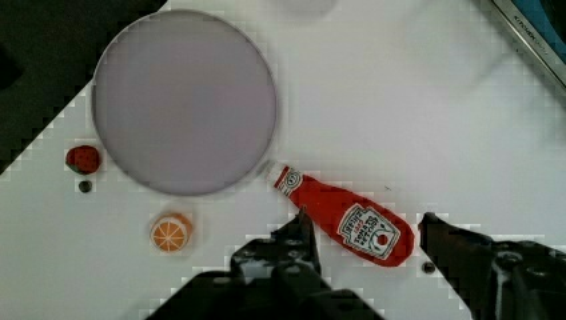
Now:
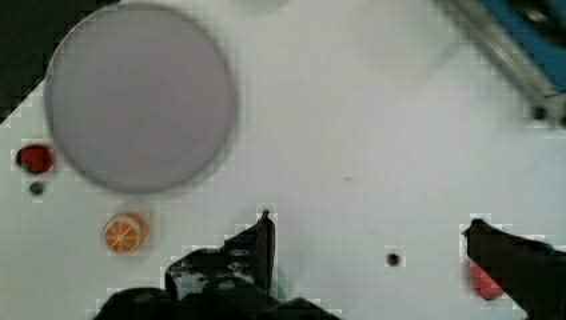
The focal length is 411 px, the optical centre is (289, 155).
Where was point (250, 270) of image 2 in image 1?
on the gripper
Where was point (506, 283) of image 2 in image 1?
on the gripper
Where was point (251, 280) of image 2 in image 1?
on the gripper
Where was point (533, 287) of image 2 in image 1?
on the gripper
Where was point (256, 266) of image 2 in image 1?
on the gripper
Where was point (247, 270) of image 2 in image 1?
on the gripper
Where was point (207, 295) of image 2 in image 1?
on the gripper
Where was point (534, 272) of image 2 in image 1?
on the gripper
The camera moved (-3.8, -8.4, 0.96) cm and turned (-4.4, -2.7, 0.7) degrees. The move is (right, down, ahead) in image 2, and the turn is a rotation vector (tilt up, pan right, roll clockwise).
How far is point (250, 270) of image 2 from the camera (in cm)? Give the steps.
Same point in image 1: it moves with the camera, so can't triangulate
Depth by eye ≈ 11.3 cm
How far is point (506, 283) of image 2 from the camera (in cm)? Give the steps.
Same point in image 1: it moves with the camera, so can't triangulate
Depth by eye ≈ 14.2 cm
